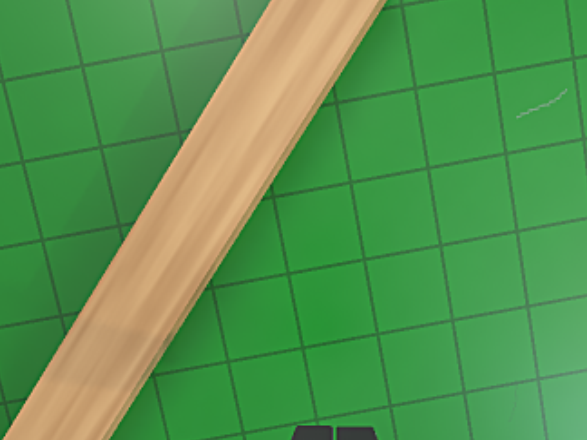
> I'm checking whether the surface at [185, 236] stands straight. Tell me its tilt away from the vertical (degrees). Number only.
90
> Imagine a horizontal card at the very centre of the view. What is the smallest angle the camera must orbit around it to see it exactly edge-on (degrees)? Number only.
87
